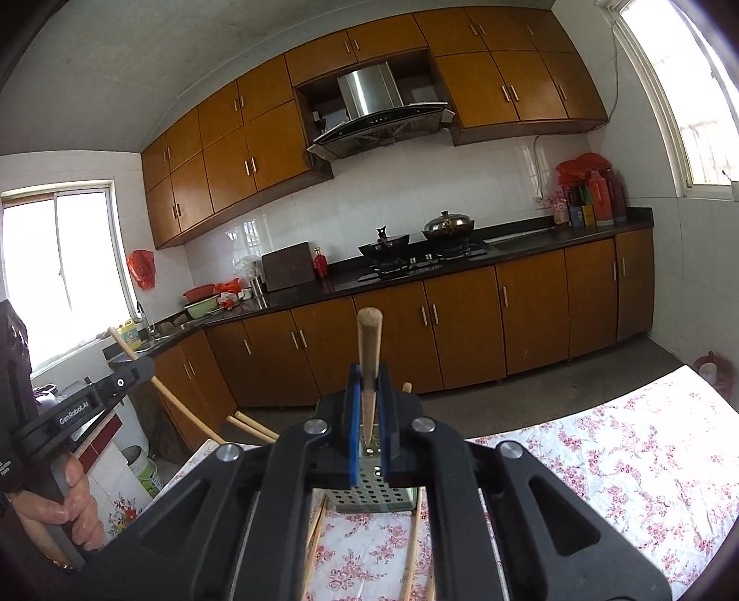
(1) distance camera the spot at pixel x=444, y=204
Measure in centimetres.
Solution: Approx. 178.0 centimetres
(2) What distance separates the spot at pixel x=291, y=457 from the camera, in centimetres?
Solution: Approx. 6.5 centimetres
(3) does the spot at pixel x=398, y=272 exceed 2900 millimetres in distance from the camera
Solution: No
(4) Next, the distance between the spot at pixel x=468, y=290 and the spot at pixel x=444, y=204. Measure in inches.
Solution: Approx. 28.7 inches
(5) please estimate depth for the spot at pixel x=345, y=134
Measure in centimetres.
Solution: Approx. 137.2 centimetres
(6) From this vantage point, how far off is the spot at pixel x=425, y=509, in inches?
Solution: Approx. 13.0 inches
